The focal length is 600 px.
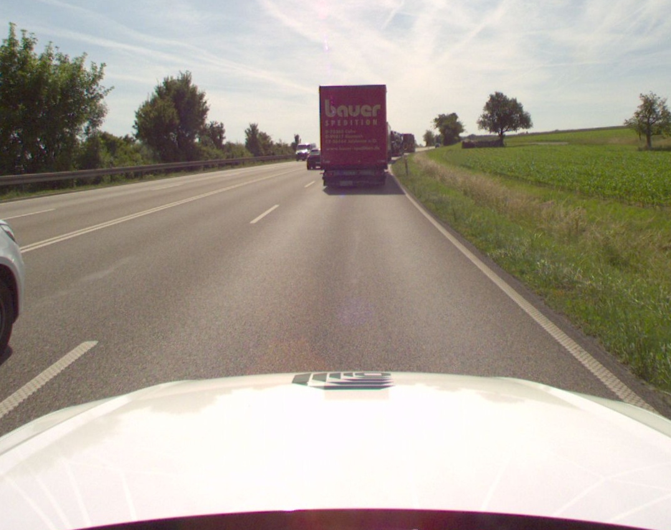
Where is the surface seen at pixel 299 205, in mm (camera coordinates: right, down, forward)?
(-1006, -1624, 16452)

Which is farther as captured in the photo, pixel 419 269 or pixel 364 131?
pixel 364 131

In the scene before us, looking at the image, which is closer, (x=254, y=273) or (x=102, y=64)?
(x=254, y=273)

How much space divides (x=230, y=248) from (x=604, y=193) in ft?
61.9

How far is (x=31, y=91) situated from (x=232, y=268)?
23.6 m

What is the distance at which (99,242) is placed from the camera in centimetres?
1038

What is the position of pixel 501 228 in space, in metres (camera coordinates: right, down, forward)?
(2.87, -0.65, 10.63)

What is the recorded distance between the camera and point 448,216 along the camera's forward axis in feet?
41.2

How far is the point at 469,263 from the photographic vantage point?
26.5 ft

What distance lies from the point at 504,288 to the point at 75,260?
6006 mm

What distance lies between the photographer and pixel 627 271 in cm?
771

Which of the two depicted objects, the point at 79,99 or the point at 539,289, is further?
the point at 79,99

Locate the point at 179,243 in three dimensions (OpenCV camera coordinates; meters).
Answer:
(-2.57, -0.36, 10.01)

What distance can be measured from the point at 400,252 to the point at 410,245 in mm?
601

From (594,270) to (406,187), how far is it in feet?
53.3

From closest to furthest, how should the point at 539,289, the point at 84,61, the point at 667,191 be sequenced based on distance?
the point at 539,289, the point at 667,191, the point at 84,61

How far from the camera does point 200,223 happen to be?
12.9 m

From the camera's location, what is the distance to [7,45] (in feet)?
87.4

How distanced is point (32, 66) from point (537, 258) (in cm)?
2678

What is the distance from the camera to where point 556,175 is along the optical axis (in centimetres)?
3433

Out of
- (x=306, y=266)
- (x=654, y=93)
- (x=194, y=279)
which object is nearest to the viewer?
(x=194, y=279)

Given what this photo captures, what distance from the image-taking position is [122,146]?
3930 cm

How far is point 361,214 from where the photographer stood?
14.0 metres
